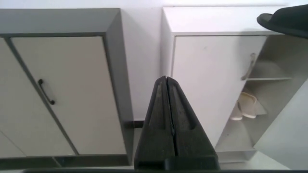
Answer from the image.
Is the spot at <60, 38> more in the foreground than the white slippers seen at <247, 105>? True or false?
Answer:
True.
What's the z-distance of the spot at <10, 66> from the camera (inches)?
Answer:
16.4
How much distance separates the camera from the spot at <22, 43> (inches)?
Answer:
15.0
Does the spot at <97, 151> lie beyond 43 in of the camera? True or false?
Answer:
False.
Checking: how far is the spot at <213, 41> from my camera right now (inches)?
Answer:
15.1
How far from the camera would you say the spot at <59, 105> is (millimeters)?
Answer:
512
